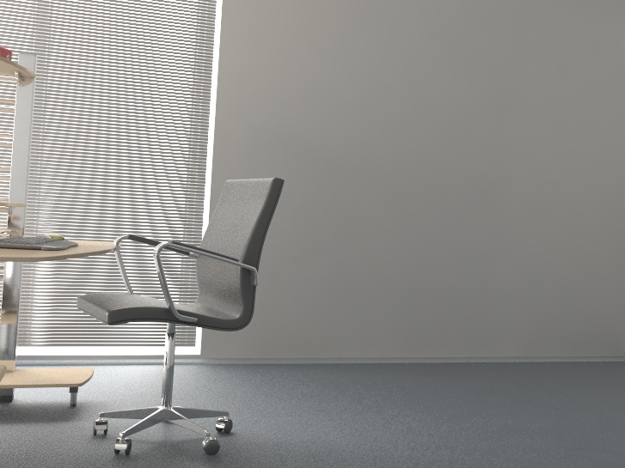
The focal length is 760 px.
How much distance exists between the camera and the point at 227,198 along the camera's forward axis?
10.9 ft

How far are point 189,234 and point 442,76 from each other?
1927 mm

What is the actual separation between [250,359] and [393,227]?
1215mm

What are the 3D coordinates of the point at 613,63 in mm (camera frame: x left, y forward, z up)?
(-2159, 5304, 1221)

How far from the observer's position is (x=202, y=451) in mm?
2926

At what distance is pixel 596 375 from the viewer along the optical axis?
4.77 metres

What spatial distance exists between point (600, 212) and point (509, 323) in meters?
1.05

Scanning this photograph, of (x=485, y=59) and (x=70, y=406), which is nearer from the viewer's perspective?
(x=70, y=406)

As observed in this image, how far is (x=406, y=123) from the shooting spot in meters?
4.90

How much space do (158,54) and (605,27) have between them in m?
3.12

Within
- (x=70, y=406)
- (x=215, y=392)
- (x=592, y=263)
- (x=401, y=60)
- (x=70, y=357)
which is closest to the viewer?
(x=70, y=406)

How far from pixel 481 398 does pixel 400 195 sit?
147cm

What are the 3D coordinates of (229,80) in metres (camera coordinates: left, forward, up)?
(0.50, 4.59, 0.93)

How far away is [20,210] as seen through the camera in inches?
138

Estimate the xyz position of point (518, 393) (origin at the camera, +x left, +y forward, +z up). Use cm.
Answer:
(-113, 415, -87)

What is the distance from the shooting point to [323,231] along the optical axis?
4776 millimetres

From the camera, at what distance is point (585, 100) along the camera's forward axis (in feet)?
17.2

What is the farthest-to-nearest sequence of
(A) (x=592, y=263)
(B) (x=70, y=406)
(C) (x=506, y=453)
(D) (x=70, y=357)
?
(A) (x=592, y=263)
(D) (x=70, y=357)
(B) (x=70, y=406)
(C) (x=506, y=453)

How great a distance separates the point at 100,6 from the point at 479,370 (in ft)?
10.4

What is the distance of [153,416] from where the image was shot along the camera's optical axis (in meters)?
3.00

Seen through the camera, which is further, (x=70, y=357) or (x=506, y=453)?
(x=70, y=357)

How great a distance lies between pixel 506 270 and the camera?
5128mm

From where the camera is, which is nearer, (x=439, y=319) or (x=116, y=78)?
(x=116, y=78)
